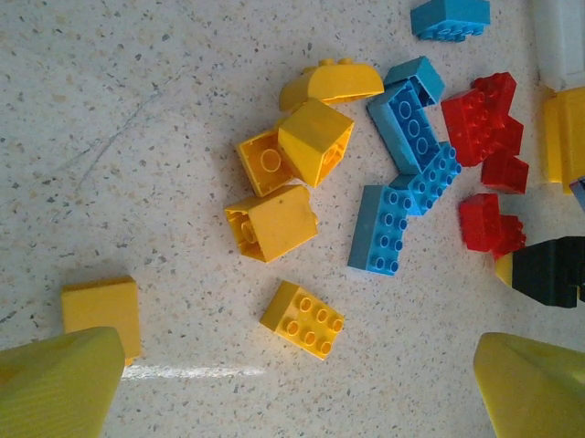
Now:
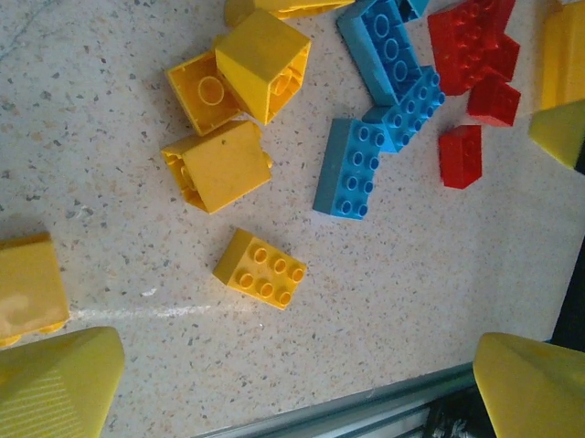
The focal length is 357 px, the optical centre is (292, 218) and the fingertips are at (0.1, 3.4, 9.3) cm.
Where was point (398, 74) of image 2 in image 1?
[420, 148]
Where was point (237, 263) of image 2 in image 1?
[284, 311]
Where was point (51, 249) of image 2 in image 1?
[133, 289]
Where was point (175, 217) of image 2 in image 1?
[231, 268]
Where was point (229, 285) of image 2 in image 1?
[277, 331]
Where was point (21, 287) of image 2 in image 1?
[107, 322]
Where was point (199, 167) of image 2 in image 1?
[261, 222]
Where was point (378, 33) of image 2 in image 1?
[403, 115]
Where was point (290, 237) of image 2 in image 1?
[327, 291]
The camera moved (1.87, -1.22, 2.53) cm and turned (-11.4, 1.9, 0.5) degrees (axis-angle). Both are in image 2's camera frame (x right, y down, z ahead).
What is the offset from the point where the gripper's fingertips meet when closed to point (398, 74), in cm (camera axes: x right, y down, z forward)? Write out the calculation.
Match in image 1: (420, 148)
Lens distortion: small, but the shift is too small to rely on once the turn is undone
Depth ≈ 24.0 cm
Right of the camera = (x - centre x) * depth / focal length = (398 - 292) * 24.0 / 357 = 7.1 cm
Down from the camera = (y - centre y) * depth / focal length = (74 - 218) * 24.0 / 357 = -9.7 cm
Offset = (right, down, depth) - fingertips = (7.1, -9.7, 24.0) - (0.1, 3.4, 9.3) = (7.0, -13.1, 14.7) cm
Is that point where the fingertips would close? no
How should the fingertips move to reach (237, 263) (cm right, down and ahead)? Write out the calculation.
Match in image 1: (284, 311)
Lens distortion: small
With the camera's turn undone = (284, 311) rotated by (11.4, -1.9, -0.5) degrees = (273, 238)
Parallax in x = 273 - 237 = 36 px
Pixels from centre = 273 - 292 = -19 px
Depth = (focal length * move right - pixels from centre * move ahead) / parallax = (357 * 1.87 - (-19) * 2.53) / 36 = (667.59 - (-48.07)) / 36 = 715.66 / 36 = 19.9 cm
Right of the camera = (x - centre x) * depth / focal length = (237 - 292) * 19.9 / 357 = -3.1 cm
Down from the camera = (y - centre y) * depth / focal length = (263 - 218) * 19.9 / 357 = 2.5 cm
Offset = (right, down, depth) - fingertips = (-3.1, 2.5, 19.9) - (0.1, 3.4, 9.3) = (-3.2, -0.9, 10.6) cm
Is that point where the fingertips would close? no
